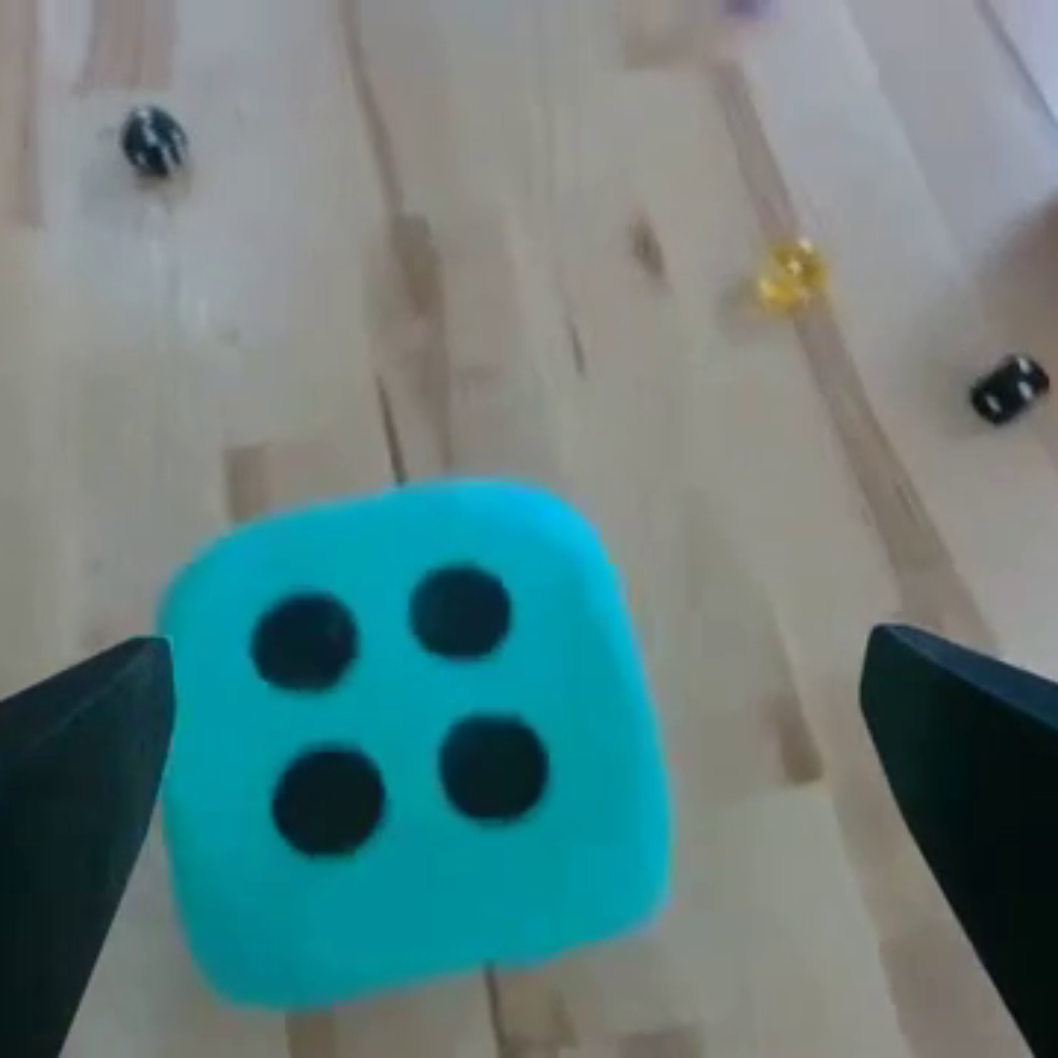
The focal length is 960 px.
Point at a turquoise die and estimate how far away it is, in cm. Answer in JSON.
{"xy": [418, 809], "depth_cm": 14.6}
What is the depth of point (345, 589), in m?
0.158
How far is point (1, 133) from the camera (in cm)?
29.1
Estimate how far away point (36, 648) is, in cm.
23.4
